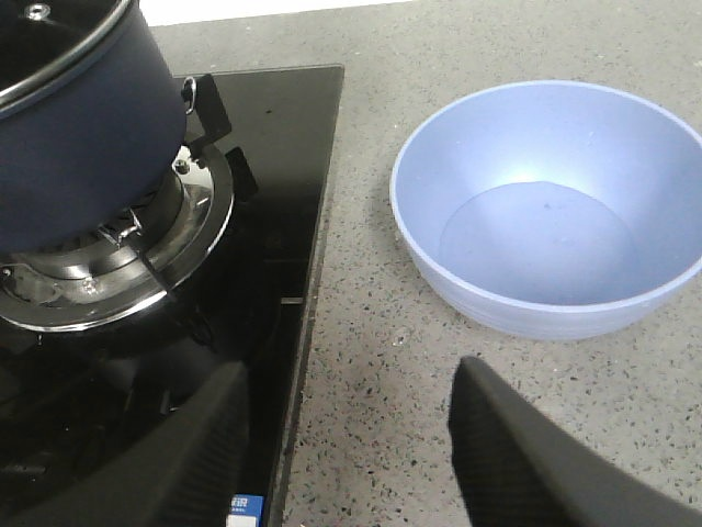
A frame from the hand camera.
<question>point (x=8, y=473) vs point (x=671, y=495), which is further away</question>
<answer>I think point (x=8, y=473).</answer>
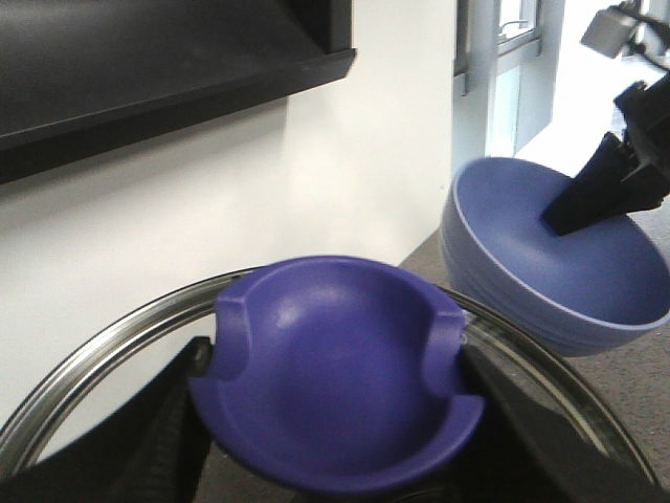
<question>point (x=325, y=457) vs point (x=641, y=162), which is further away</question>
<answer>I think point (x=641, y=162).</answer>
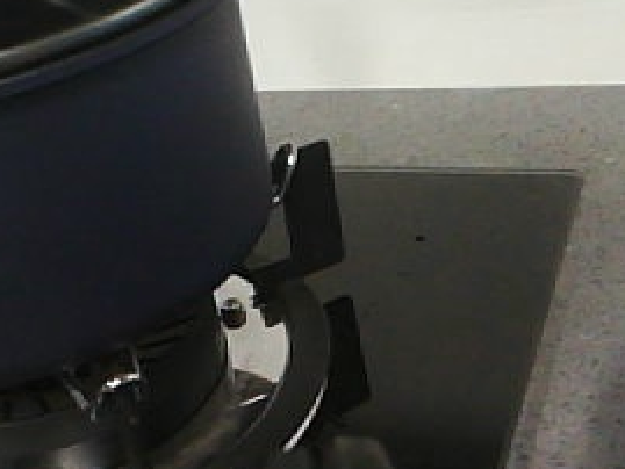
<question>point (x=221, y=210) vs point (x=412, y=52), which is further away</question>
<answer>I think point (x=412, y=52).</answer>
